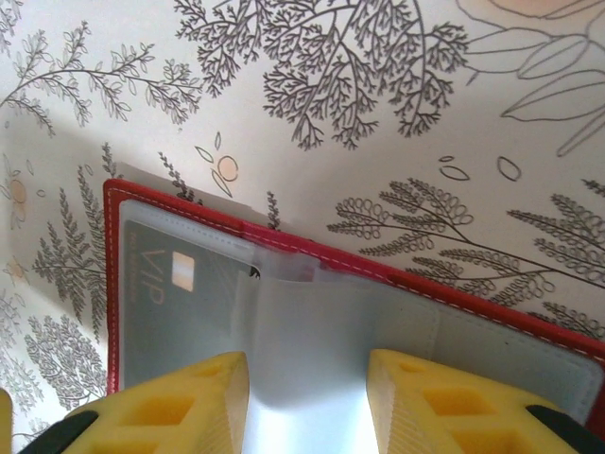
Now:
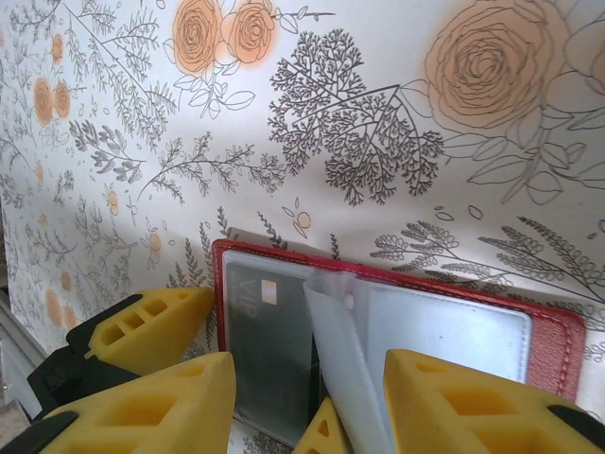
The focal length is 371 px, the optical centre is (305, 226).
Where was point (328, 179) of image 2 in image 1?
[268, 104]
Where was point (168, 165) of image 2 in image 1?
[29, 75]
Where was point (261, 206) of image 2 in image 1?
[164, 144]
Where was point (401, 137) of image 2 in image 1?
[394, 34]
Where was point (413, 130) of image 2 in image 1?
[417, 21]
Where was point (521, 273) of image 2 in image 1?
[572, 273]
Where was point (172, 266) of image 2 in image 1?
[43, 226]
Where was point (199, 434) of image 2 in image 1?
on the gripper
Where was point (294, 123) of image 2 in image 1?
[217, 8]
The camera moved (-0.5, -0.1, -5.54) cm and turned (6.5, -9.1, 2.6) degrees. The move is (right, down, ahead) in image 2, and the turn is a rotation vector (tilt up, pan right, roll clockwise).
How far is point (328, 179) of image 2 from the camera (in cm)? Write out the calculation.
Match in image 1: (268, 104)
Lens distortion: small
Corrected for the turn = (268, 104) rotated by (-6.5, 9.1, -2.6) degrees = (323, 150)
Disparity in y = 150 − 179 = -29 px
Pixels from centre = 150 − 226 = -76 px
Depth = (focal length × move down − pixels from centre × move ahead) / disparity = (371 × (-0.1) − (-76) × (-5.54)) / (-29) = (-37.1 − 421.04) / (-29) = -458.14 / (-29) = 15.8 cm
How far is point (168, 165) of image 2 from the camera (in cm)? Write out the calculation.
Match in image 1: (29, 75)
Lens distortion: small
Corrected for the turn = (29, 75) rotated by (-6.5, 9.1, -2.6) degrees = (114, 143)
Disparity in x = 114 − 168 = -54 px
Pixels from centre = 114 − 305 = -191 px
Depth = (focal length × move right − pixels from centre × move ahead) / disparity = (371 × (-0.5) − (-191) × (-5.54)) / (-54) = (-185.5 − 1058.14) / (-54) = -1243.64 / (-54) = 23.0 cm
